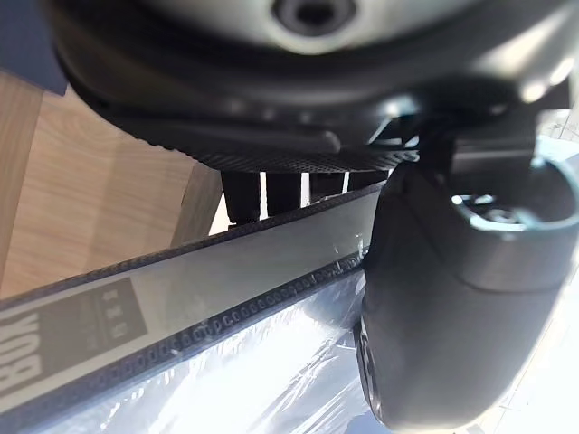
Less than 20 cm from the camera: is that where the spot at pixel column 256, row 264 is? yes
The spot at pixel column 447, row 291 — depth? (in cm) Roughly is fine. 5 cm
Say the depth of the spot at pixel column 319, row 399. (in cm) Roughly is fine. 11 cm
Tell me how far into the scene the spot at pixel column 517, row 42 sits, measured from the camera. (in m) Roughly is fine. 0.04 m
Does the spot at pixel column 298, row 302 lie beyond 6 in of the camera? no
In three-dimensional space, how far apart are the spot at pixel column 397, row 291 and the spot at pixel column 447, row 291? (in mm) 13 mm
